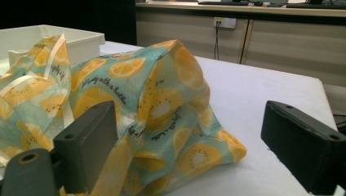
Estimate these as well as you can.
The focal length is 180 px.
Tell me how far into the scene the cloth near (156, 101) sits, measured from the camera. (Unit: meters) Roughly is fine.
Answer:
0.14 m or so.
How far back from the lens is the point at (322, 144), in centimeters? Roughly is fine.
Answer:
Estimated at 6 cm.
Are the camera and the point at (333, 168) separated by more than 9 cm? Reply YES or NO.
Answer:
NO.
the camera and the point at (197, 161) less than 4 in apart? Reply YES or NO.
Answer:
NO.
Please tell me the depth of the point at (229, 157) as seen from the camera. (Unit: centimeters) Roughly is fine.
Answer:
Estimated at 20 cm.
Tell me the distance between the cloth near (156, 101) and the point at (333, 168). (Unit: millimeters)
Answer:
Somewhere around 104 mm.
